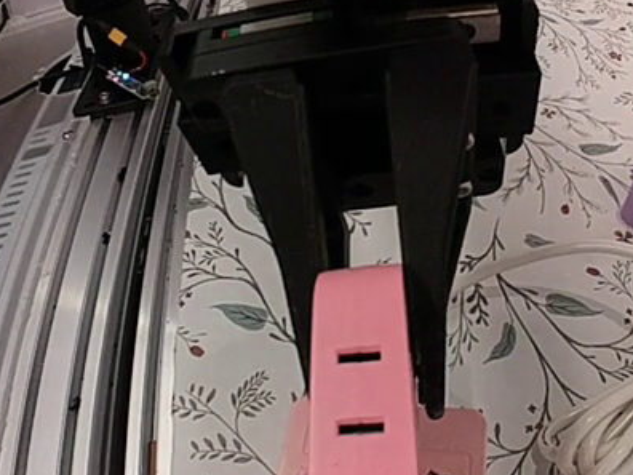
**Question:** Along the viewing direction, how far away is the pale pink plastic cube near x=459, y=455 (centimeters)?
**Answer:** I'd estimate 14.2 cm.

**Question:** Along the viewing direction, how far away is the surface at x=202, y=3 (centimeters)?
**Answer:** I'd estimate 61.5 cm.

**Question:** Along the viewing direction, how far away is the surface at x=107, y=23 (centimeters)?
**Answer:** I'd estimate 44.0 cm.

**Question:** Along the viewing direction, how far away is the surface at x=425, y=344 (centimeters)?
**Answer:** I'd estimate 10.6 cm.

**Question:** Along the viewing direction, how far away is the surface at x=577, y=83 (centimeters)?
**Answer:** I'd estimate 39.9 cm.

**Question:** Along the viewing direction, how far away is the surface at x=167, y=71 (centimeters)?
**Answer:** I'd estimate 13.9 cm.

